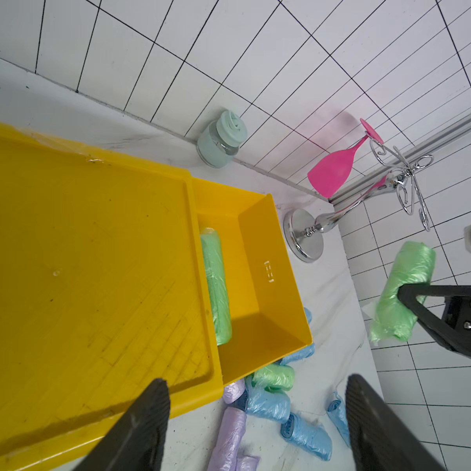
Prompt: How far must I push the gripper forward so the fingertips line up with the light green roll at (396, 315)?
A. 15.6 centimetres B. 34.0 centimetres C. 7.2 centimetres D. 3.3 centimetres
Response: A

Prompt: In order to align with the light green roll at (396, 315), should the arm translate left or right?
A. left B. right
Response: B

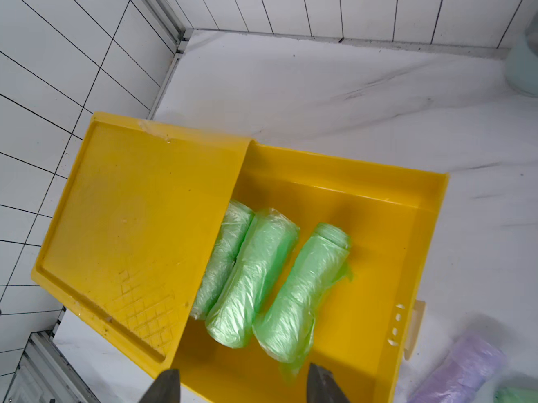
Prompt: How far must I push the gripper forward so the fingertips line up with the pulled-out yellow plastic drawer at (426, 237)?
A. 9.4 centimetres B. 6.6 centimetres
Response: A

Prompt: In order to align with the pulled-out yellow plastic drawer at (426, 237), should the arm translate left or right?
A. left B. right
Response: B

